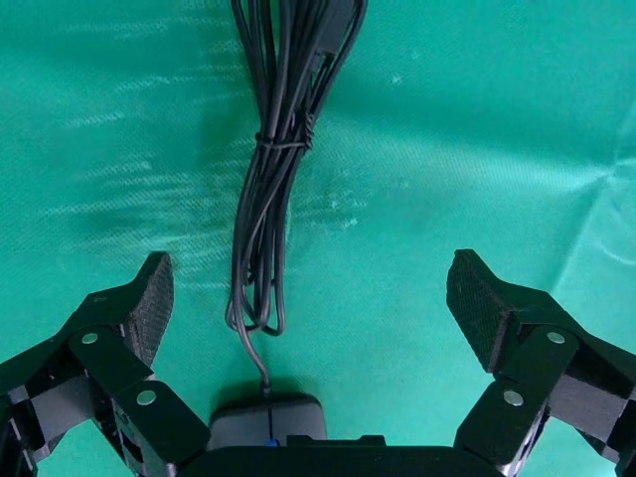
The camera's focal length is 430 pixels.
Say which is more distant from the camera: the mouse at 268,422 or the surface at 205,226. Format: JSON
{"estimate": "mouse at 268,422"}
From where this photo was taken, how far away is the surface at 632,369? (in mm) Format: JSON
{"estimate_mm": 96}
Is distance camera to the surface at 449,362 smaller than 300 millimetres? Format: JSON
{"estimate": true}
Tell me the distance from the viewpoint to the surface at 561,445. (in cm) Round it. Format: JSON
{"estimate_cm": 28}
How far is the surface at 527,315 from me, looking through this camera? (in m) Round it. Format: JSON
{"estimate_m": 0.11}
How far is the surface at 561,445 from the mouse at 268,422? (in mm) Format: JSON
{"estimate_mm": 204}
